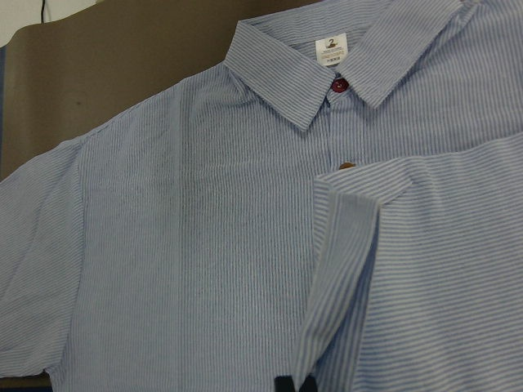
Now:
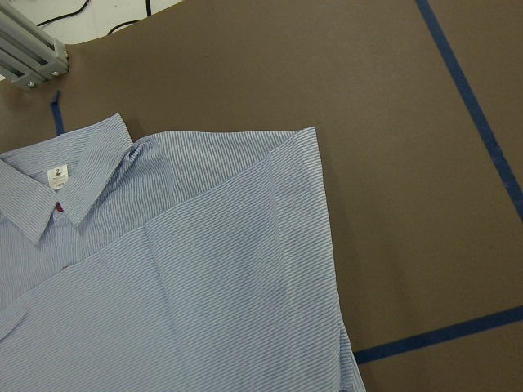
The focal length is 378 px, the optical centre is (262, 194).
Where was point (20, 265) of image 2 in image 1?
[275, 156]
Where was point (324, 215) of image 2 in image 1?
out of view
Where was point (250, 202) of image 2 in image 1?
out of view
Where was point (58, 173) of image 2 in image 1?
[332, 44]
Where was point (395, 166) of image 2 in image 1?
out of view
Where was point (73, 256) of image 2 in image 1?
[358, 151]
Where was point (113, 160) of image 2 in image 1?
[434, 23]
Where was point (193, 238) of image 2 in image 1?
out of view
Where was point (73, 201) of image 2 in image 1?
[362, 79]
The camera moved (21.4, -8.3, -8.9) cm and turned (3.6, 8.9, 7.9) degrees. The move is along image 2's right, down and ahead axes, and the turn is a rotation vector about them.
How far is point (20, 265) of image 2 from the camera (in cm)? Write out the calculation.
In image 1: (275, 156)
Lens distortion: small
With the camera's turn undone = (275, 156) rotated by (-3.6, -8.9, -7.9) degrees = (213, 182)
Disparity in x = 213 - 20 = 193 px
Pixels from centre = 213 - 262 = -49 px
Depth = (focal length · move right - pixels from centre · move ahead) / disparity = (378 · 21.4 - (-49) · (-8.9)) / 193 = (8089.2 - 436.1) / 193 = 7653.1 / 193 = 39.7 cm
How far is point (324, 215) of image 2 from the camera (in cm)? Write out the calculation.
In image 1: out of view, so can't triangulate
Depth by eye ≈ 32.4 cm
